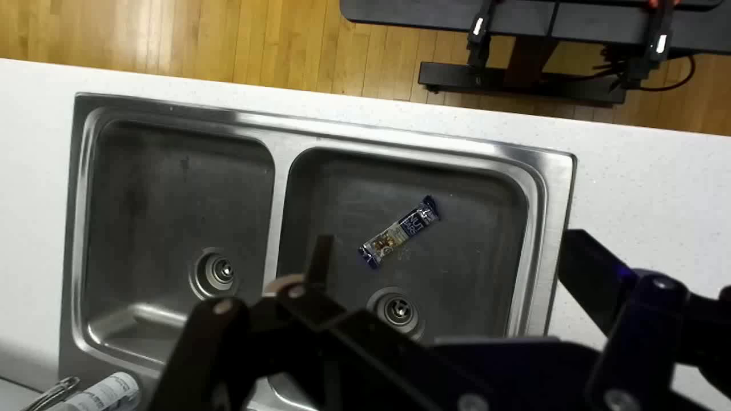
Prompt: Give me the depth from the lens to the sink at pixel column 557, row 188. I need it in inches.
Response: It's 21.5 in away.

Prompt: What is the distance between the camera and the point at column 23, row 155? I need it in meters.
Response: It's about 0.791 m away.

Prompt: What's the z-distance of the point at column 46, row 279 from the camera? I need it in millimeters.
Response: Somewhere near 806 mm.

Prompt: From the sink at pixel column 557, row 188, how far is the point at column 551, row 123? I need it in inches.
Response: Looks like 3.4 in.

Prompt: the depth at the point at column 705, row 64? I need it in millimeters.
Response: 1212 mm or so.

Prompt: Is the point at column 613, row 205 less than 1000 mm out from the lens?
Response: yes

